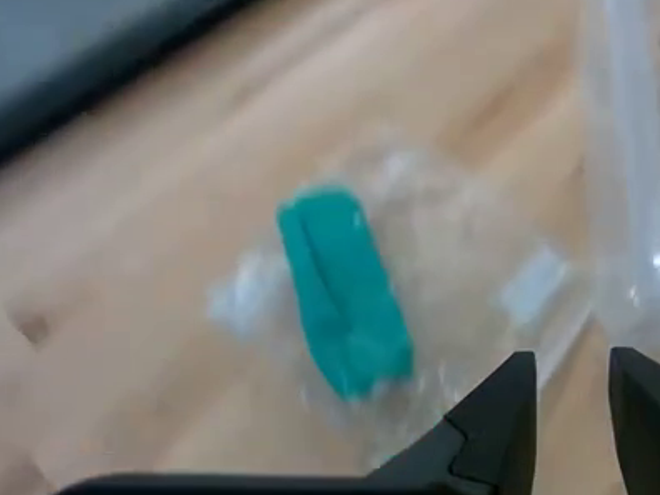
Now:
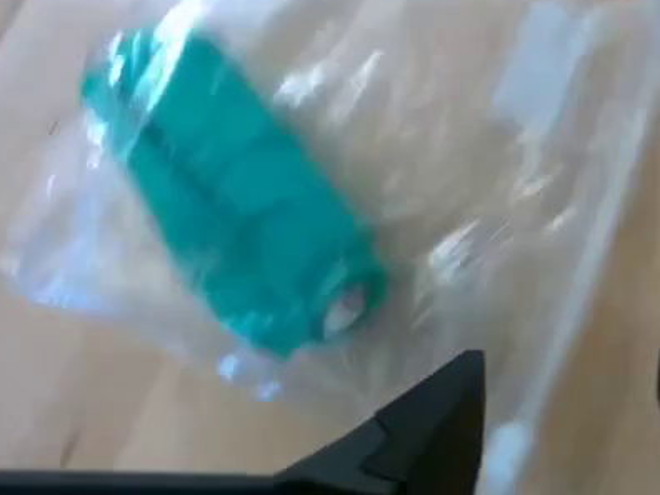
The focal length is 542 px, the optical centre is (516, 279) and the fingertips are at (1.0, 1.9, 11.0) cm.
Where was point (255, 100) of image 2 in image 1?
[371, 244]
